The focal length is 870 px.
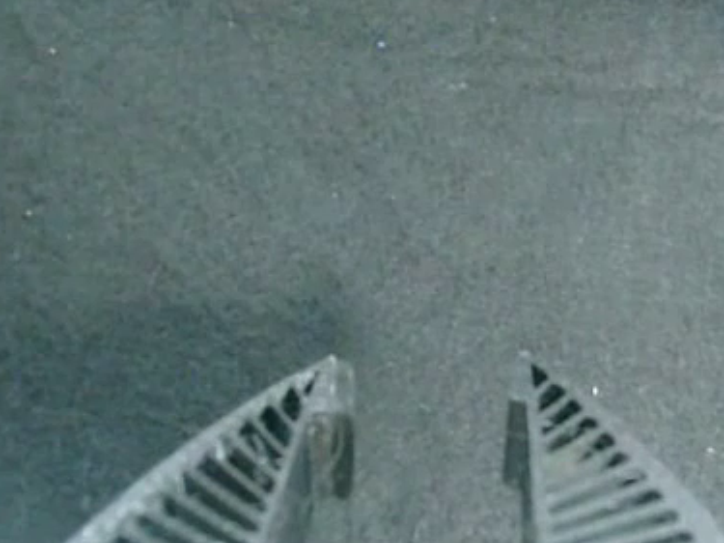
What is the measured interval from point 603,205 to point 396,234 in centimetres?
4.7

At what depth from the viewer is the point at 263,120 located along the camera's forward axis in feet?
0.607

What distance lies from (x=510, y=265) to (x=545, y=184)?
0.021m

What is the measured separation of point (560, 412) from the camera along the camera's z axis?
11.6cm

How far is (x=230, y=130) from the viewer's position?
18.4 centimetres

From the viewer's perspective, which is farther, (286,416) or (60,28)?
(60,28)

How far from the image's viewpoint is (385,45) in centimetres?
19.5

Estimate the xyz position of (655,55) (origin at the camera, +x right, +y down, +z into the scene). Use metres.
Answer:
(0.070, -0.052, 0.204)

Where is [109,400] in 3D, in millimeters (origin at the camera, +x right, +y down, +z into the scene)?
(-46, 24, 163)

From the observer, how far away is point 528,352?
0.177m

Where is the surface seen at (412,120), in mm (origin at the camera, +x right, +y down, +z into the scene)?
(11, -33, 190)

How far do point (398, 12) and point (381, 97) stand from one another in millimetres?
22

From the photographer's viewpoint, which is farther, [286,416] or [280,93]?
[280,93]

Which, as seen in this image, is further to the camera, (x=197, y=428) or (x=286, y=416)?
(x=197, y=428)

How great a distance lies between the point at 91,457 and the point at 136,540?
0.071 m

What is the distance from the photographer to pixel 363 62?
7.58 inches

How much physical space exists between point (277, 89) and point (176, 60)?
22 millimetres

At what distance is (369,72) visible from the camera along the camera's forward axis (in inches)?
7.56

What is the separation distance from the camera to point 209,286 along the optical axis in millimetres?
173

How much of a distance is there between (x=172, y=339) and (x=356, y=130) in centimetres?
5.8

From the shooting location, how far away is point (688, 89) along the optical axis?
202 millimetres
